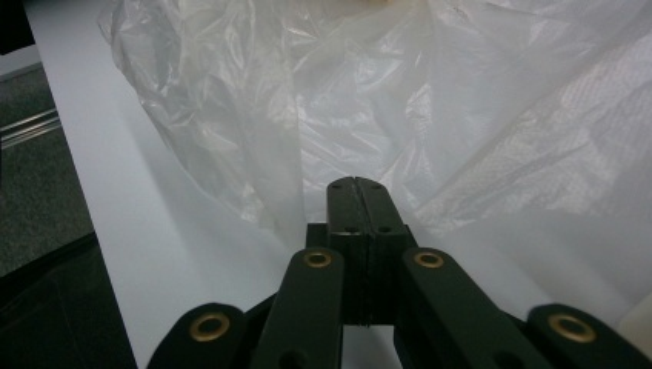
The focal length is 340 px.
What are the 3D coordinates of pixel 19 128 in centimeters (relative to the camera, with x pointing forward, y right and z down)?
(95.2, -87.8, -16.0)

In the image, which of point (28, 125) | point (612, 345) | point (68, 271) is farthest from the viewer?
point (28, 125)

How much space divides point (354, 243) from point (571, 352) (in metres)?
0.04

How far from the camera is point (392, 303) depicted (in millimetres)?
76

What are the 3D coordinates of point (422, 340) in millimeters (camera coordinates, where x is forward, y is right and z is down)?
(61, 18, 29)

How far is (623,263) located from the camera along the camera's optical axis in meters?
0.11

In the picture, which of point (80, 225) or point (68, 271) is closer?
point (68, 271)

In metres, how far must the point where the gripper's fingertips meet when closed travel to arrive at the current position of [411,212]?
0.02

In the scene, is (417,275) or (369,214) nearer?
(417,275)

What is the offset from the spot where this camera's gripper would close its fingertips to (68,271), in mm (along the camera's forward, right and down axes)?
(123, -192, 56)

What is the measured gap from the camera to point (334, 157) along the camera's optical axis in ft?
0.43

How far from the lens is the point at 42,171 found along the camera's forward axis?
882 mm

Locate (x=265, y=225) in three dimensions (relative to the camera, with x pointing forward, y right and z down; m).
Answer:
(0.125, -0.023, 0.015)

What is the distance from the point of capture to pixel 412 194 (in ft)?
0.39

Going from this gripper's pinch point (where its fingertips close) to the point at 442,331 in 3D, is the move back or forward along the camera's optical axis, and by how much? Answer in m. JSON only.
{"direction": "back", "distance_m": 0.062}

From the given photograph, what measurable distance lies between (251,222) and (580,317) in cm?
10.3

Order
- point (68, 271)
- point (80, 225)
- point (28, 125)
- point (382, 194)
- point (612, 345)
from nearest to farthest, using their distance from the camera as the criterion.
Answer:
point (612, 345) → point (382, 194) → point (68, 271) → point (80, 225) → point (28, 125)

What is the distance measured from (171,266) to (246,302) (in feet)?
0.14

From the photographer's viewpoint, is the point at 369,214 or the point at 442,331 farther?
the point at 369,214

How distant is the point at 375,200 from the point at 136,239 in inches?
4.02

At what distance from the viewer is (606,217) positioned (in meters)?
0.12

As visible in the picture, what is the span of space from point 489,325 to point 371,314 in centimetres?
3.2

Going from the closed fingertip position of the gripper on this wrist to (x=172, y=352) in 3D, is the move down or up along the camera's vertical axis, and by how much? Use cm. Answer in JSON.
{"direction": "down", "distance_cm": 1.8}

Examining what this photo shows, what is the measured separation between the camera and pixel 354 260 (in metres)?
0.07

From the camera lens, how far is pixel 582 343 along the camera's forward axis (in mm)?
48

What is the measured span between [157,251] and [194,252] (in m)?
0.01

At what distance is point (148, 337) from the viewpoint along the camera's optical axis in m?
0.11
